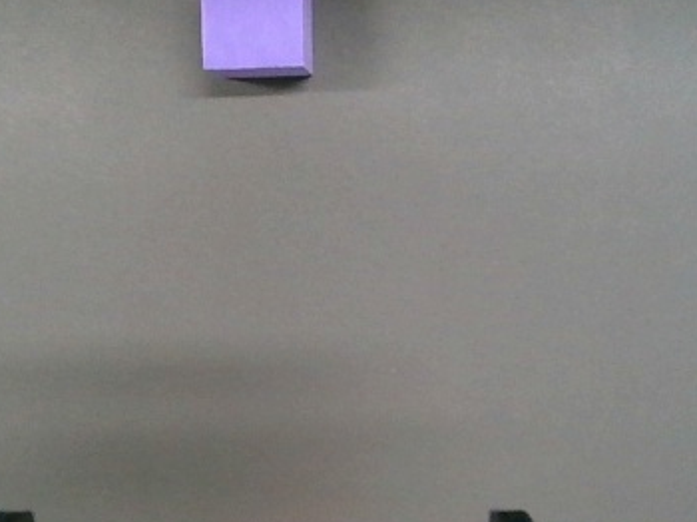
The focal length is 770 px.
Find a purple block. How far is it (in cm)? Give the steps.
Pixel: (255, 4)
Opposite edges: (202, 19), (311, 19)
Size in pixels = 311 - 202 = 109 px
Physical size ~ 6.5 cm
Depth = focal length * physical size / size in pixels = 770 * 6.5 / 109 = 45.9 cm
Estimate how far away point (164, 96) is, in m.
0.527
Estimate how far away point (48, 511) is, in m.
0.586
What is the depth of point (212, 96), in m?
0.523
